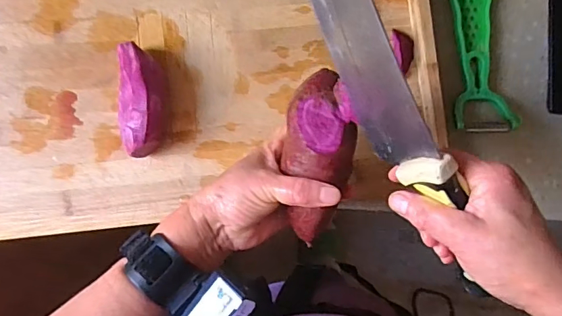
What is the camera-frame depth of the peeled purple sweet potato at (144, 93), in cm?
40.6
